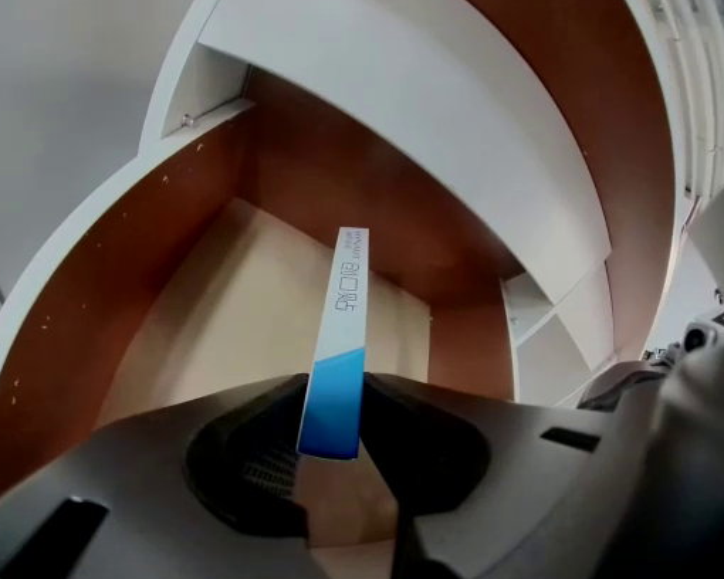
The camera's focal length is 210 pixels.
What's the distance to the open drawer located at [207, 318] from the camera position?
Approximately 5 in.

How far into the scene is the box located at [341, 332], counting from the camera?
Approximately 4 in.

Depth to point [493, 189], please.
Approximately 4 in.

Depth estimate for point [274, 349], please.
Approximately 6 in.

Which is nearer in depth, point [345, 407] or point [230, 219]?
Point [345, 407].

